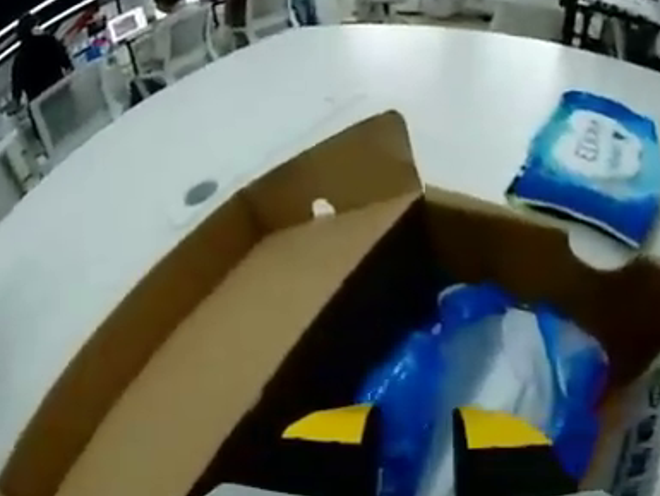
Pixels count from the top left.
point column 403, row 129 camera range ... 149 mm
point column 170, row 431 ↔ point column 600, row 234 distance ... 286 mm
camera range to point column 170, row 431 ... 115 mm
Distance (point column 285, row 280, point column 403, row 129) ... 83 mm
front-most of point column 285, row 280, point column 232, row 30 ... point column 285, row 280
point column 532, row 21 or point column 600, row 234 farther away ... point column 532, row 21
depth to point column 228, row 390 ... 112 mm
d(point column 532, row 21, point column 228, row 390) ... 2207 mm
